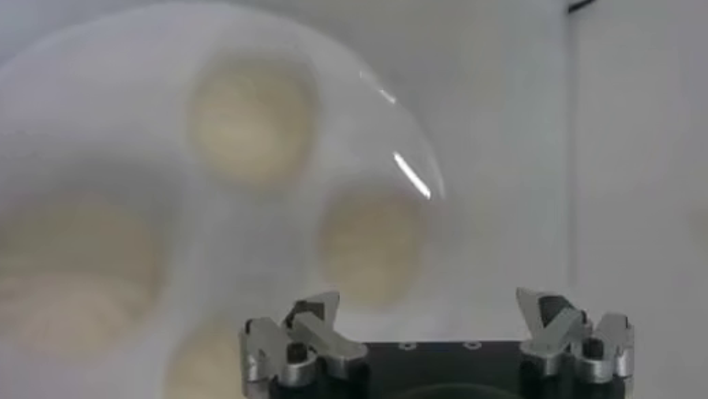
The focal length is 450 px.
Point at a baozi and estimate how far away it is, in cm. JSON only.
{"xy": [373, 241], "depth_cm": 34.6}
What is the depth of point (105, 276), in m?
0.255
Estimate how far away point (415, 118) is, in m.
0.378
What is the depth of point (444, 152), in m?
0.393
